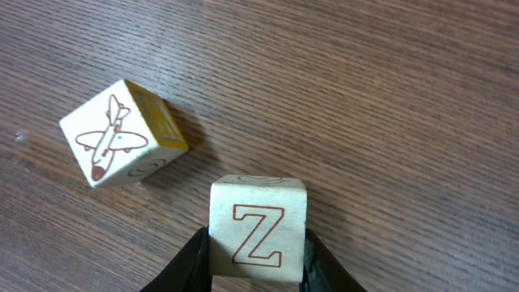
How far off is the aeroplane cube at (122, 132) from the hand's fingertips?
Around 6 cm.
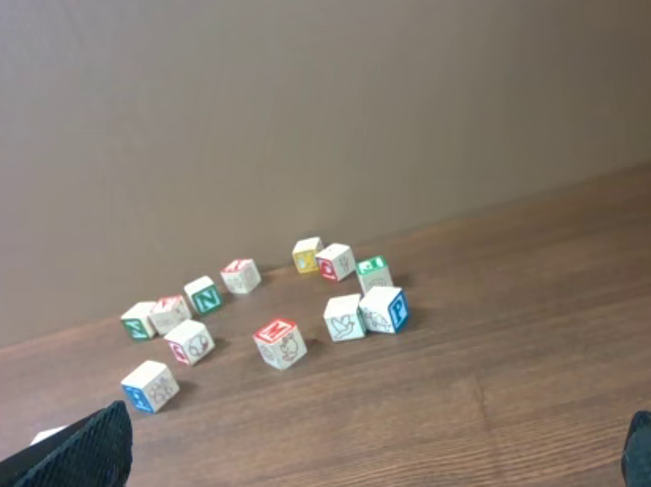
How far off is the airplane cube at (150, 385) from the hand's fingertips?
Around 40 cm.
